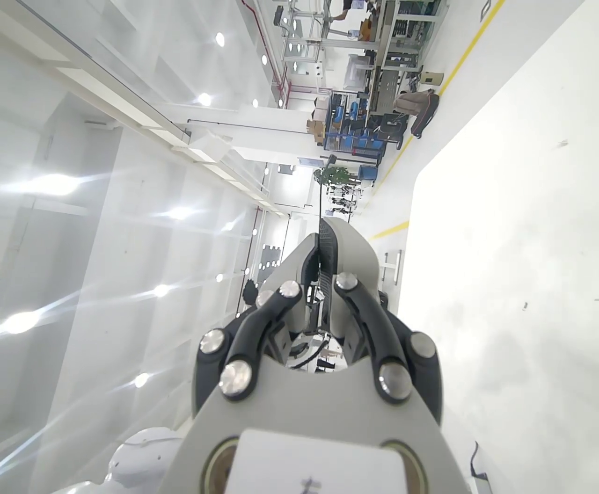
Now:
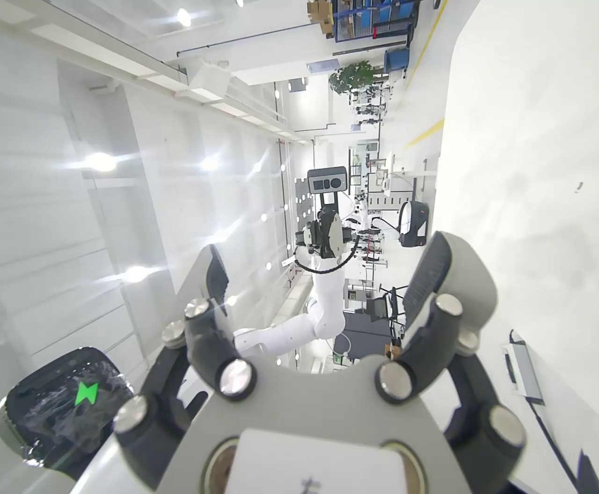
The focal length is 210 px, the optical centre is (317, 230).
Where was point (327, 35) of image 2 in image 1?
[318, 143]
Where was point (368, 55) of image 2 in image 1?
[346, 164]
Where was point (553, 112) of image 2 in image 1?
[492, 244]
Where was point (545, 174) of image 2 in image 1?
[492, 291]
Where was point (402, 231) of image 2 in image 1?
hidden
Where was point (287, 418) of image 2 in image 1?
on the gripper
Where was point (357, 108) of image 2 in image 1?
[333, 199]
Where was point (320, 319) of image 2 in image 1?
hidden
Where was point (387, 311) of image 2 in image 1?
hidden
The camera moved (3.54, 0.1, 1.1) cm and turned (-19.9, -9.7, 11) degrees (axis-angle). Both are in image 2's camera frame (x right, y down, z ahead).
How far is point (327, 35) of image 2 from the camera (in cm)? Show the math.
In image 1: (318, 143)
Lens distortion: small
Without the rotation = (318, 143) rotated by (19.9, 9.7, -11) degrees = (329, 35)
Shift in x = 329 − 327 = 2 px, too small to triangulate
Depth ≈ 377.2 cm
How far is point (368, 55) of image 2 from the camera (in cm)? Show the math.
In image 1: (346, 164)
Lens distortion: small
Without the rotation = (346, 164) rotated by (19.9, 9.7, -11) degrees = (369, 55)
Shift in x = 369 − 368 = 1 px, too small to triangulate
Depth ≈ 452.8 cm
